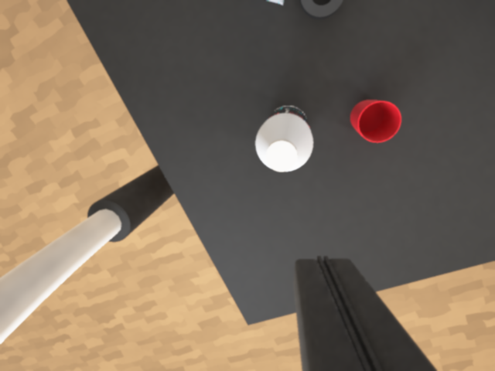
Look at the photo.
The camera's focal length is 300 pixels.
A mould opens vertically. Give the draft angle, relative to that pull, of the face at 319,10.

90°

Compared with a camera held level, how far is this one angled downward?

69°

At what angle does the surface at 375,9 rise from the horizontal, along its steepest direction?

0°

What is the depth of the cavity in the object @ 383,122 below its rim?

0.07 metres

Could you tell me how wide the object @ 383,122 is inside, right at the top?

0.05 metres

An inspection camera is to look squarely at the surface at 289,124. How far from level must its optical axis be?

26°

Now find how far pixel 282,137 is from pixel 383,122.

0.22 metres

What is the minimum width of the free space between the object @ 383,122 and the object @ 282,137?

0.06 metres

